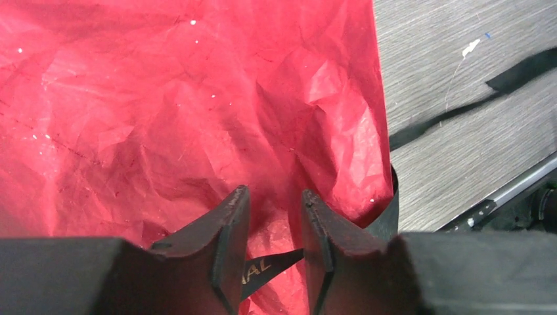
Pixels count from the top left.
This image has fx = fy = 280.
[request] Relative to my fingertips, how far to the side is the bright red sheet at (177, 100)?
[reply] Left 5.3 centimeters
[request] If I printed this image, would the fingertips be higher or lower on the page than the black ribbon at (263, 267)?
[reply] Higher
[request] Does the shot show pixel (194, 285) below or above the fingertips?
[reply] Below
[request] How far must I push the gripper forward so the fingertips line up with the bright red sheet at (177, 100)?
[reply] 4.2 centimeters
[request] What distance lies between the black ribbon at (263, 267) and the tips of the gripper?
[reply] 3.8 centimeters
